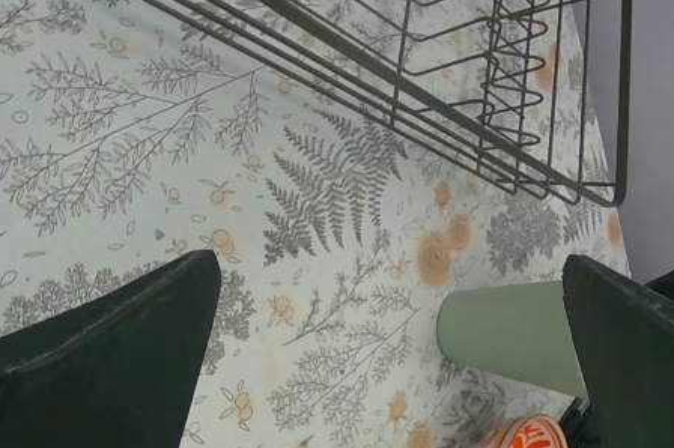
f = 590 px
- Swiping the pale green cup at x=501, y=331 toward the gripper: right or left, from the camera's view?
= left
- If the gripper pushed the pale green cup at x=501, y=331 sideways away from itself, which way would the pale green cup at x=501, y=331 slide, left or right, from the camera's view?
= right
